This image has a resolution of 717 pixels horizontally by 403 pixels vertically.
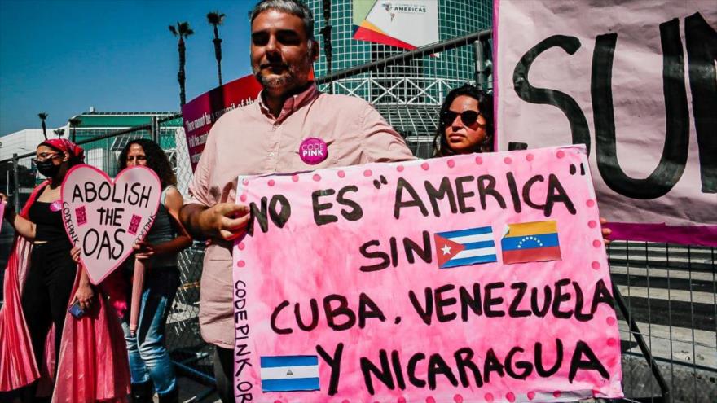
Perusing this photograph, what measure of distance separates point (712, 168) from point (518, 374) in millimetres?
1259

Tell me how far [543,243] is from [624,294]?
586 cm

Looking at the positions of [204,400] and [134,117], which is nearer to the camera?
[204,400]

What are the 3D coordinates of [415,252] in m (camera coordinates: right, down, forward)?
(0.20, 0.18, 1.64)

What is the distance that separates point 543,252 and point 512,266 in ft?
0.39

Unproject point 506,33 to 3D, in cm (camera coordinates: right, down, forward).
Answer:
(77, -87, 245)

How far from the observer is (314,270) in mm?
1661

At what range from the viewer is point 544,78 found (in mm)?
2340

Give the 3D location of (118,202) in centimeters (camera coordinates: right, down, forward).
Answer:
(-152, 1, 297)

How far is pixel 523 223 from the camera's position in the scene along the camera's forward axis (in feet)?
5.35

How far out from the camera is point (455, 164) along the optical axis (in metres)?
1.70

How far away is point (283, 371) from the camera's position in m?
1.63

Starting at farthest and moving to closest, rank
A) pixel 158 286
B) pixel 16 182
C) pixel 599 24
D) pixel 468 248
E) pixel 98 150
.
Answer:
pixel 16 182 → pixel 98 150 → pixel 158 286 → pixel 599 24 → pixel 468 248

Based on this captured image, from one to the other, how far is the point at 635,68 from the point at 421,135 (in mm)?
1919

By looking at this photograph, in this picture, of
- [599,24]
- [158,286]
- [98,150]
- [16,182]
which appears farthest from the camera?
[16,182]

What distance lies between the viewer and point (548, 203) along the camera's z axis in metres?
1.64

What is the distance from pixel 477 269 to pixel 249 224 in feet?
2.69

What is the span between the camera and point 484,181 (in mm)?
1676

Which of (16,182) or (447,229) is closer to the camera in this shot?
(447,229)

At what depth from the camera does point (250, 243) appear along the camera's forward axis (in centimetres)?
169

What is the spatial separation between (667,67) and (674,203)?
0.60m

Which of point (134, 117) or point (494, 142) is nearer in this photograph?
point (494, 142)

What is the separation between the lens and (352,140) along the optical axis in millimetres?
1690
